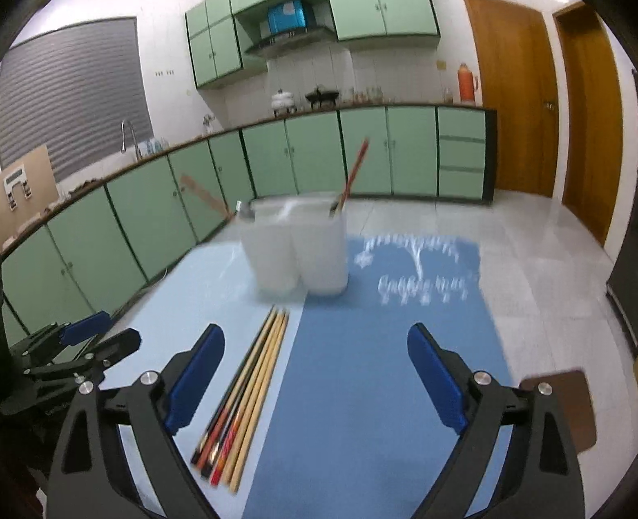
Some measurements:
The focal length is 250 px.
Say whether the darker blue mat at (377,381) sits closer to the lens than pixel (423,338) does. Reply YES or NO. NO.
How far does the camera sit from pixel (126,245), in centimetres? 117.2 centimetres from the camera.
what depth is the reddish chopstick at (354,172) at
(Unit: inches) I'd say 9.8 inches.
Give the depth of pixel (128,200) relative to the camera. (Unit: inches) 44.9 inches from the camera.
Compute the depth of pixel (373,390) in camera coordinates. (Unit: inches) Roughly 8.8 inches.
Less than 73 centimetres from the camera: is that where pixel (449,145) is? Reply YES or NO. NO.
